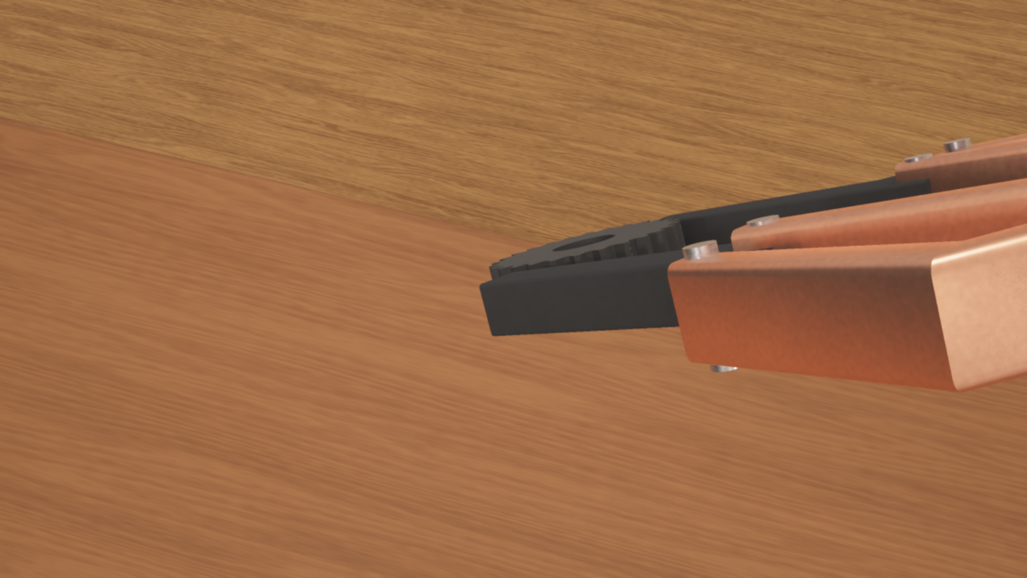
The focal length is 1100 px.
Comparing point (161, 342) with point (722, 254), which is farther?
point (161, 342)

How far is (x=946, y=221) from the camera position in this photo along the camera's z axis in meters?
0.132

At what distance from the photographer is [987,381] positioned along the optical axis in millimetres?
104

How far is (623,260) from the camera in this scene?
17.5 centimetres

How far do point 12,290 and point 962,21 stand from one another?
1.580 m

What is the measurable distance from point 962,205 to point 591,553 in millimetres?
319

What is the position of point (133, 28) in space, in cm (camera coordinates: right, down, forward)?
(-60.0, -41.1, 173.6)

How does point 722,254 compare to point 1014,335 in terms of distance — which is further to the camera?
point 722,254

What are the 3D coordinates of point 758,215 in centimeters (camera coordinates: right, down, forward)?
(4.5, -1.4, 20.3)

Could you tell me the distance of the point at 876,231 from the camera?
138 mm

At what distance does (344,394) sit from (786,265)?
357 millimetres

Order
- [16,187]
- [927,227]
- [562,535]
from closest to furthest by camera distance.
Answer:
[927,227] < [562,535] < [16,187]

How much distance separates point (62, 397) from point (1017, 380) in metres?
0.399

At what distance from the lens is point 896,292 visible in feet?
0.352

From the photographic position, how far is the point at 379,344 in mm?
471

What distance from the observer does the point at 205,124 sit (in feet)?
5.410

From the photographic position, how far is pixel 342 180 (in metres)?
1.598

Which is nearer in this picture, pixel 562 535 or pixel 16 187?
pixel 562 535

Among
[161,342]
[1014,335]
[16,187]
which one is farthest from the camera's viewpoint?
[16,187]

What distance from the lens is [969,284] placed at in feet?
0.338

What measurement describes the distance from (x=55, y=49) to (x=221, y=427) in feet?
4.800

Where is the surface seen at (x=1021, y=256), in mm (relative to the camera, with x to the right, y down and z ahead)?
(47, -3, 103)
